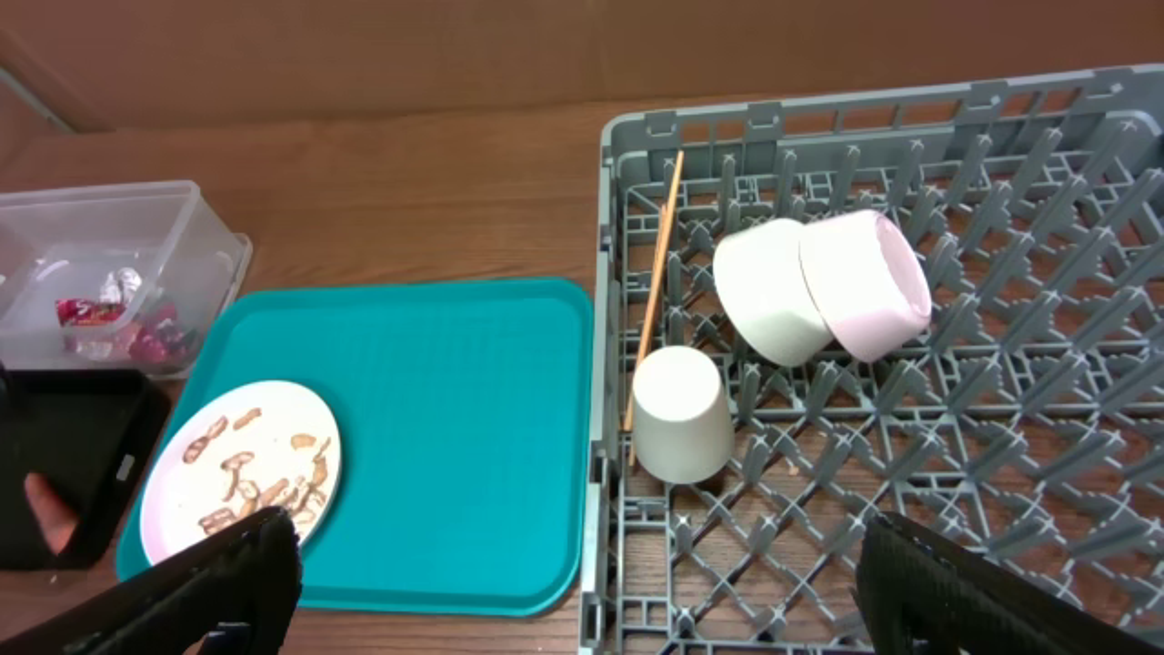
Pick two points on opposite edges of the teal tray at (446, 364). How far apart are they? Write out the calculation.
Actual size ≈ 30.7 cm
Edge pixels: (370, 610), (381, 288)
Size in the image = √((381 - 370)² + (610 - 288)²) = 322 px
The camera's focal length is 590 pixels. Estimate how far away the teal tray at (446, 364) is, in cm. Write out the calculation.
Distance from the camera = focal length × actual size / size in the image = 590 × 30.7 / 322 = 56.3 cm
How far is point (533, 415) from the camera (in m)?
0.524
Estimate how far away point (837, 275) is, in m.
0.414
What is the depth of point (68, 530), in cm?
50.8
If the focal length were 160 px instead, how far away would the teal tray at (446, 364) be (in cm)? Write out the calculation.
Distance from the camera = focal length × actual size / size in the image = 160 × 30.7 / 322 = 15.3 cm
